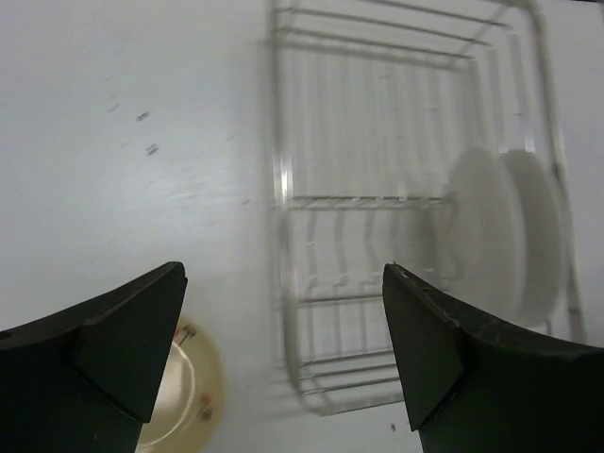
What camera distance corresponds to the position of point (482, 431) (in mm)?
72

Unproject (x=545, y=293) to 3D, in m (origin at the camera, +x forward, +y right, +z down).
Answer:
(0.309, 0.211, 0.054)

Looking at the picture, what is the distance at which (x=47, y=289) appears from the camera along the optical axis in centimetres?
33.6

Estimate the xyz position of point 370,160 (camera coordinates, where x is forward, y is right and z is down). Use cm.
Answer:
(45.5, 9.3, -8.5)

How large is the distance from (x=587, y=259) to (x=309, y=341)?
0.45 metres

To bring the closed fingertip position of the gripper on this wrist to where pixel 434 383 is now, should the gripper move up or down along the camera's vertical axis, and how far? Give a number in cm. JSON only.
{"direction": "down", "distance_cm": 2.2}

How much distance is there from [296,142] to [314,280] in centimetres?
15.9

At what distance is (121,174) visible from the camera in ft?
1.21

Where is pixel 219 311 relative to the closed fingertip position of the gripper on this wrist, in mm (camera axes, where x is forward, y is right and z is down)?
(230, -72, 67)

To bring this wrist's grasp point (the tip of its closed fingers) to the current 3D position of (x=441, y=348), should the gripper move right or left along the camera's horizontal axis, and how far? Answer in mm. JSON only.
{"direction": "right", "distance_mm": 41}

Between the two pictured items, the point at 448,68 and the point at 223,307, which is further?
the point at 448,68

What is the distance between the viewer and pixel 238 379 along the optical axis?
1.235 feet

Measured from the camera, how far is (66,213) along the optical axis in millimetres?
349

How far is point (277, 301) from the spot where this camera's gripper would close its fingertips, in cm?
25.7

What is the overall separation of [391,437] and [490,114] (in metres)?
0.45

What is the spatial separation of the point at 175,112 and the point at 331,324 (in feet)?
0.94

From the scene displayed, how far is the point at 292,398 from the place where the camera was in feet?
1.28

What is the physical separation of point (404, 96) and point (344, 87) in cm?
8.5

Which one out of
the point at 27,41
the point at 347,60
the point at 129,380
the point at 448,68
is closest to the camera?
the point at 129,380

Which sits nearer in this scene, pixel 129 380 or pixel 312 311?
pixel 129 380

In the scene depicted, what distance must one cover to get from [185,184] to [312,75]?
0.668 feet

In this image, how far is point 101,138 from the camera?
1.205 feet

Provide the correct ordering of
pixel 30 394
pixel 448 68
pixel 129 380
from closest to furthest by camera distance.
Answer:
1. pixel 30 394
2. pixel 129 380
3. pixel 448 68

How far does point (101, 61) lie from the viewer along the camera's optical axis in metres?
0.38

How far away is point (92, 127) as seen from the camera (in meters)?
0.37

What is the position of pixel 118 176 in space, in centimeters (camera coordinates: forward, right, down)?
(36.7, -17.6, -5.3)

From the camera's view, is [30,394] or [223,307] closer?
[30,394]
